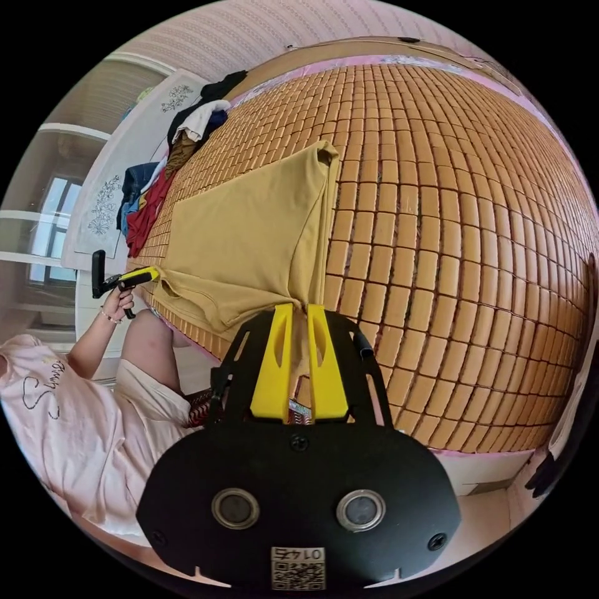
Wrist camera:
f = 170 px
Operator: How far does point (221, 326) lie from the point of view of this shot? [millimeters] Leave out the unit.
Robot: 227
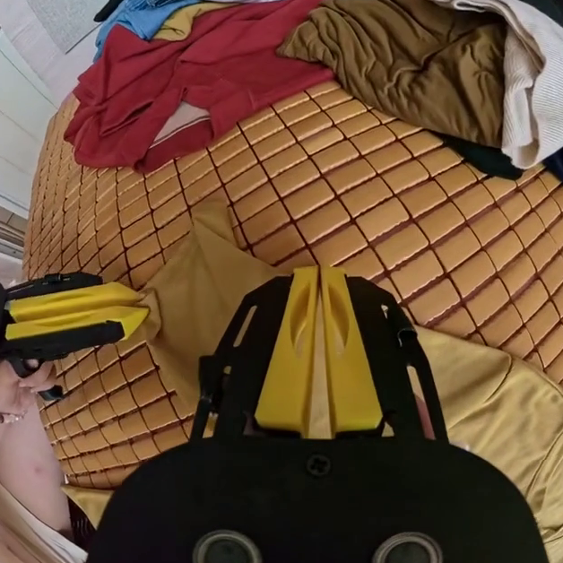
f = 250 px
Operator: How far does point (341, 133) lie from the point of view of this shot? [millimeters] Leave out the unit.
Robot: 178
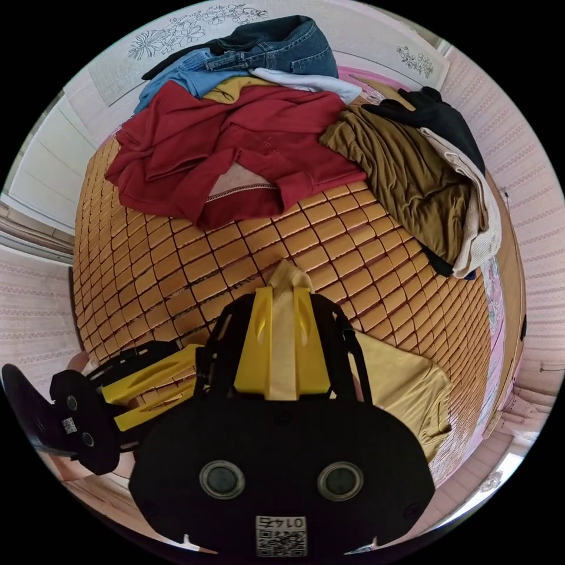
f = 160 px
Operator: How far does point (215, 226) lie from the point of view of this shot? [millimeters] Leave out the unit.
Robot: 160
